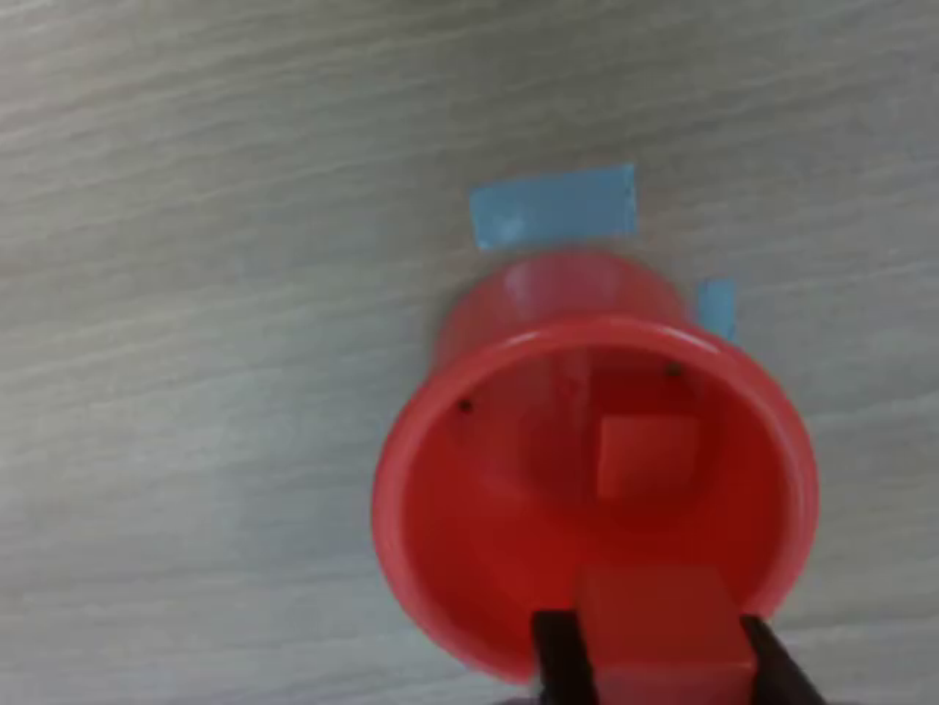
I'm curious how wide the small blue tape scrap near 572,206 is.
0.018 m
